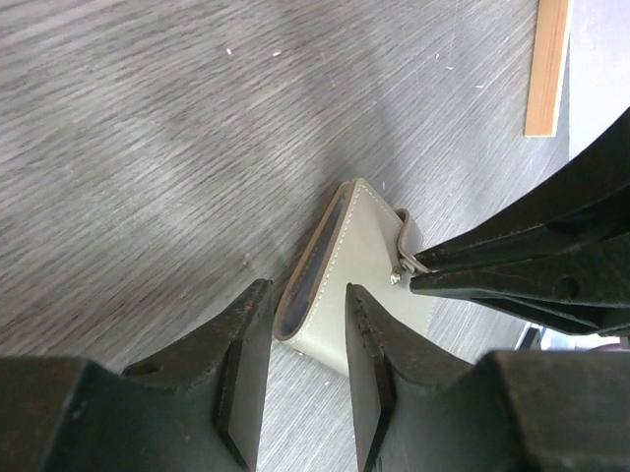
Query: Right or left: which way to slide the gripper toward the wood strip at (538, 127)?
a. right
b. left
Result: a. right
Query: Along the tool's pointing axis, how far past the tip is the wood strip at (538, 127)?
a. 0.497 metres
b. 0.228 metres
c. 1.086 metres
d. 2.372 metres
Result: b. 0.228 metres
